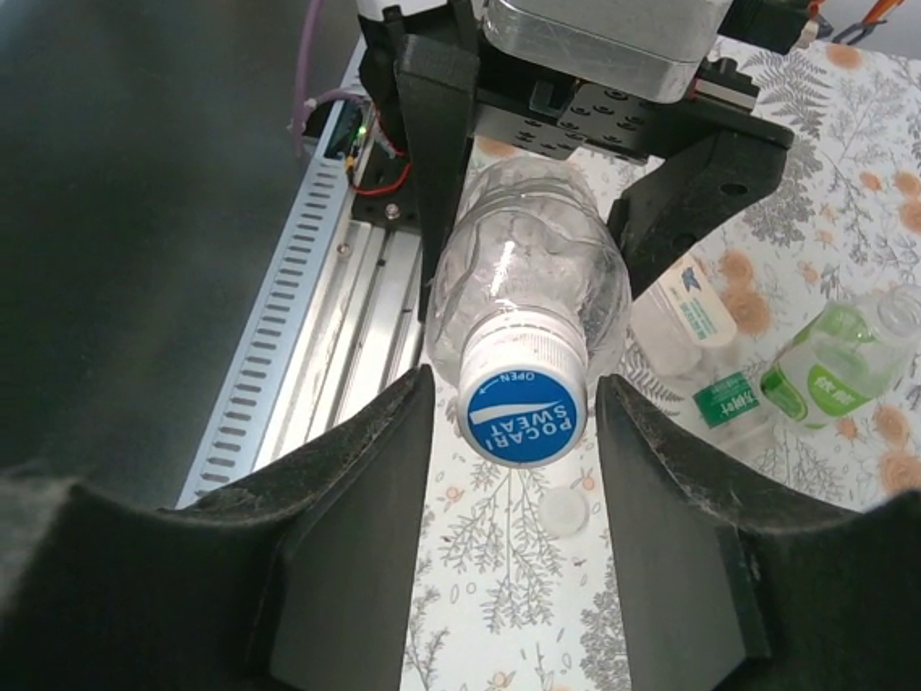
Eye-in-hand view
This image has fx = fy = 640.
Question: How far is it, along the gripper's heading, from the fingertips to the green-and-white label (metres)?
Answer: 0.157

Question: whats the distance to the small pale round cap at <562, 513> from the gripper fingers
Measure in metres.
Answer: 0.321

Question: Operator question: is the green-and-white label on the right of the gripper? Return a boolean.
Answer: true

Question: tcp to the translucent green bottle along the approach axis, how far
Measure in metres.
Answer: 0.147

Question: How far left or right should I steer the arm to line up with the blue cap at <522, 402> (metres)?
Answer: 0.002 right

